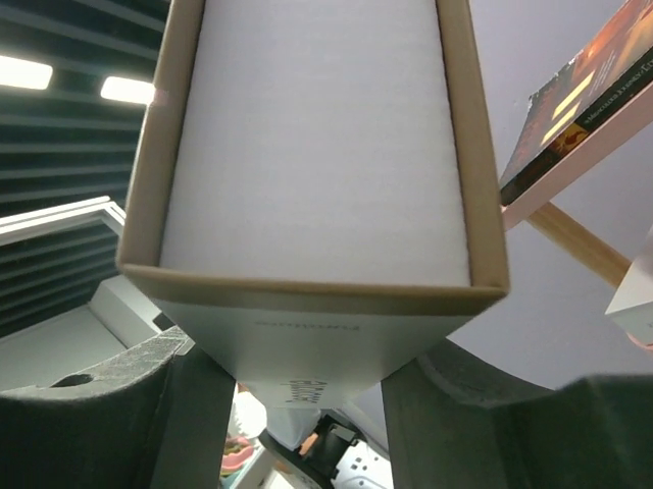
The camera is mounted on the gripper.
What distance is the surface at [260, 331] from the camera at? approx. 2.9 in
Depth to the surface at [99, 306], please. approx. 147.1 in
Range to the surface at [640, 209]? approx. 22.8 in
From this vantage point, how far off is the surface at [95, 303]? approx. 148.0 in
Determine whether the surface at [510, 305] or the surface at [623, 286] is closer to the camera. the surface at [623, 286]
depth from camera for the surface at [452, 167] approx. 2.6 in
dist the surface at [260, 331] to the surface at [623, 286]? approx. 16.1 in
